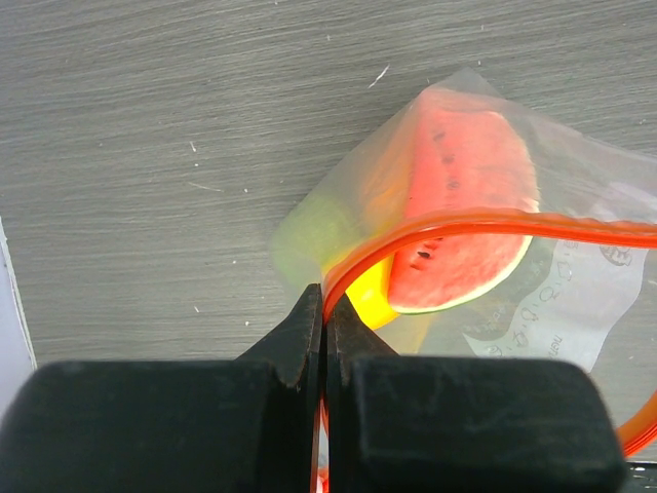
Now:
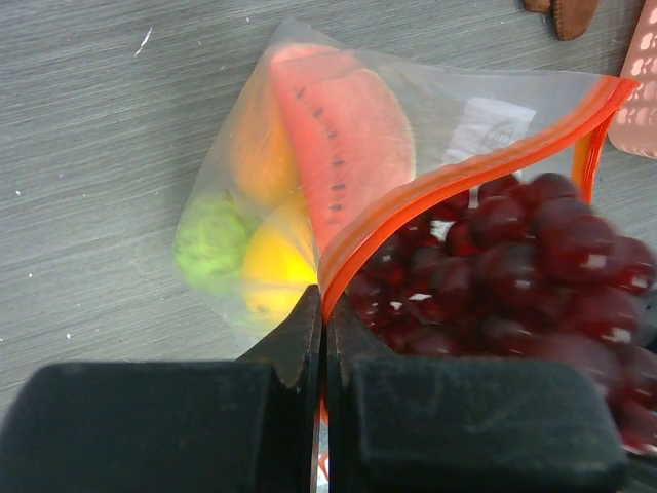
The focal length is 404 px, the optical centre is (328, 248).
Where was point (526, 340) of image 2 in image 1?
moved
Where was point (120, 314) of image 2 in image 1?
hidden
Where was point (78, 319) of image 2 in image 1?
[258, 311]
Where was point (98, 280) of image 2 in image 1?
[284, 280]
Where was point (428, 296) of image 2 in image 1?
moved
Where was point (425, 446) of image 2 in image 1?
on the gripper
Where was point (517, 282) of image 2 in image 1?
moved
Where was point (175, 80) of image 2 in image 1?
[397, 112]
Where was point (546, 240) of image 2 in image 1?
moved
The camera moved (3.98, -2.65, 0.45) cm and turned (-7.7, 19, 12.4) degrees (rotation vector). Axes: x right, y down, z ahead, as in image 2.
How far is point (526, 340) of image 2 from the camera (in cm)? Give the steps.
In image 1: it moved, so can't triangulate
Depth ~ 9.9 cm
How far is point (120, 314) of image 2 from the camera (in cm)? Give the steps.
In image 1: hidden, so can't triangulate
Depth ~ 37.6 cm
